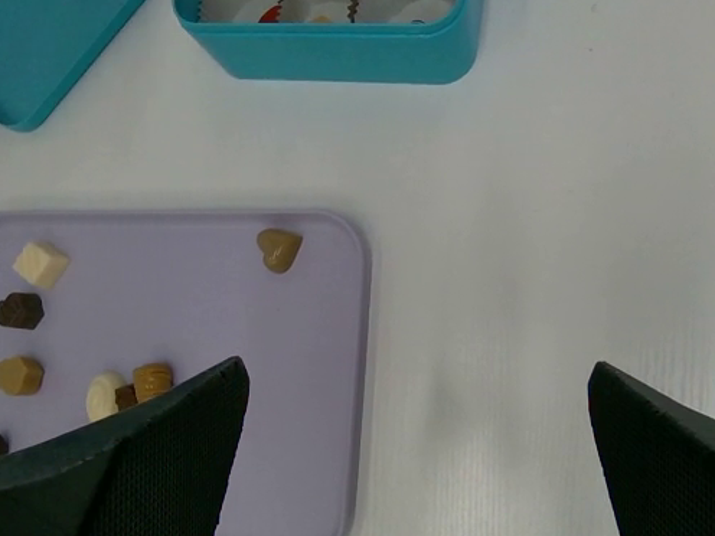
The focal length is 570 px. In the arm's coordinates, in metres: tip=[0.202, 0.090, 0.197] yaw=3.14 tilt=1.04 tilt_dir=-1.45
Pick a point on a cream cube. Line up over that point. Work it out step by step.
Cream cube: pixel (41, 262)
Where the gripper would land: (488, 384)
Offset right in the image ~ -0.302 m
Offset up in the image ~ 0.081 m
Image right, in the arm's axes = (cos(yaw), sin(yaw)) = (cos(3.14), sin(3.14)) = (-1.000, 0.002)
Image up, in the arm's axes = (-sin(yaw), cos(yaw)) = (-0.002, -1.000)
Move = offset right * image right + offset up * image up = -0.302 * (-1.000, 0.002) + 0.081 * (-0.002, -1.000) = (0.302, -0.082) m
Target = tip + move = (0.202, 0.090) + (0.302, -0.082) = (0.504, 0.008) m
Distance to move = sqrt(0.302**2 + (-0.082)**2) = 0.313 m
Already lined up (within 0.02 m)? 0.313 >= 0.02, so no
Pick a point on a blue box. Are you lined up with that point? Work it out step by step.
Blue box: pixel (418, 54)
Where the gripper would land: (488, 384)
Offset right in the image ~ -0.034 m
Offset up in the image ~ 0.191 m
Image right, in the arm's axes = (cos(yaw), sin(yaw)) = (cos(3.14), sin(3.14)) = (-1.000, 0.002)
Image up, in the arm's axes = (-sin(yaw), cos(yaw)) = (-0.002, -1.000)
Move = offset right * image right + offset up * image up = -0.034 * (-1.000, 0.002) + 0.191 * (-0.002, -1.000) = (0.034, -0.191) m
Target = tip + move = (0.202, 0.090) + (0.034, -0.191) = (0.236, -0.101) m
Distance to move = sqrt(0.034**2 + (-0.191)**2) = 0.194 m
Lined up (within 0.02 m)? 0.194 >= 0.02, so no
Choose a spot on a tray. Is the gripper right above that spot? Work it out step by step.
Tray: pixel (175, 290)
Where the gripper would land: (488, 384)
Offset right in the image ~ -0.207 m
Offset up in the image ~ 0.061 m
Image right, in the arm's axes = (cos(yaw), sin(yaw)) = (cos(3.14), sin(3.14)) = (-1.000, 0.002)
Image up, in the arm's axes = (-sin(yaw), cos(yaw)) = (-0.002, -1.000)
Move = offset right * image right + offset up * image up = -0.207 * (-1.000, 0.002) + 0.061 * (-0.002, -1.000) = (0.207, -0.061) m
Target = tip + move = (0.202, 0.090) + (0.207, -0.061) = (0.409, 0.029) m
Distance to move = sqrt(0.207**2 + (-0.061)**2) = 0.216 m
Lined up (within 0.02 m)? 0.216 >= 0.02, so no
